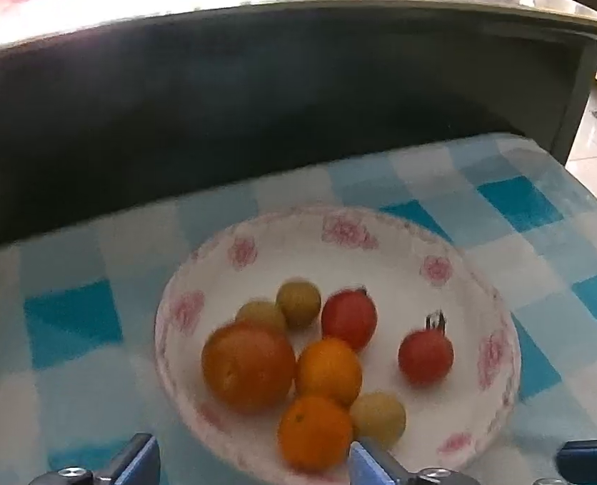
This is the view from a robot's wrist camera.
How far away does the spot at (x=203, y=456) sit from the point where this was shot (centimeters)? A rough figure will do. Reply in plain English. The camera sees the spot at (x=203, y=456) at a depth of 23 centimeters.
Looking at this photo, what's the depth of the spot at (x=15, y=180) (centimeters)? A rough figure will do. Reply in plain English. The scene depth at the spot at (x=15, y=180) is 30 centimeters.
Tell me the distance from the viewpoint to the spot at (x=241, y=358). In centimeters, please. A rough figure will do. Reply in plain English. Looking through the camera, the spot at (x=241, y=358) is about 23 centimeters away.
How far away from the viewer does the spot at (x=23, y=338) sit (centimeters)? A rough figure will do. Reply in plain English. Seen from the camera, the spot at (x=23, y=338) lies at a depth of 28 centimeters.
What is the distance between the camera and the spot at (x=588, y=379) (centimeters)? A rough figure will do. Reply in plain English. From the viewpoint of this photo, the spot at (x=588, y=379) is 28 centimeters away.
